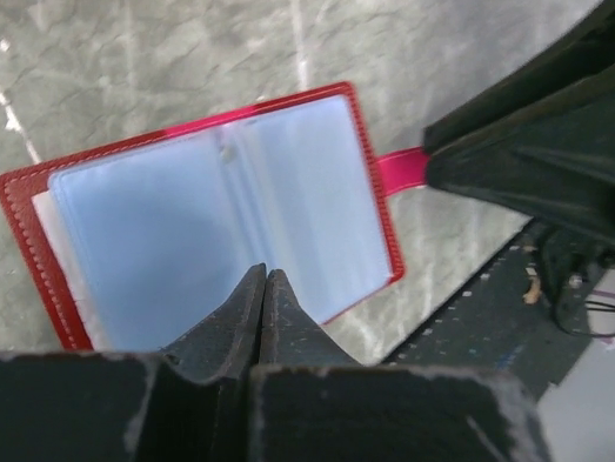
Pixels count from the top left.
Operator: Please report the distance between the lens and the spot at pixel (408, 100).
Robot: It's 254 millimetres away.
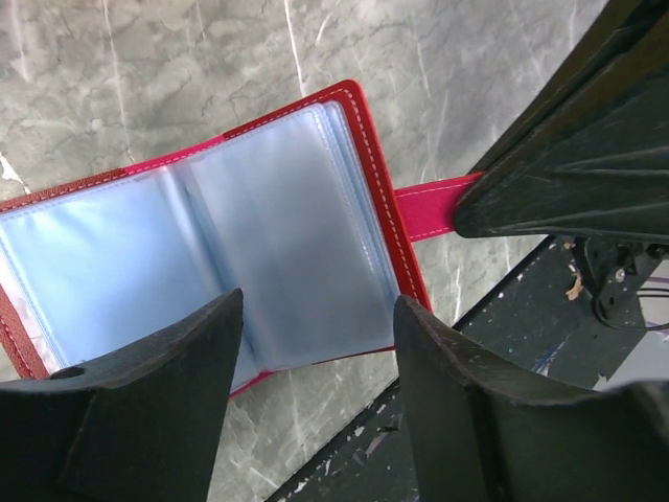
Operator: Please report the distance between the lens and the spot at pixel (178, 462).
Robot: It's 89 millimetres away.
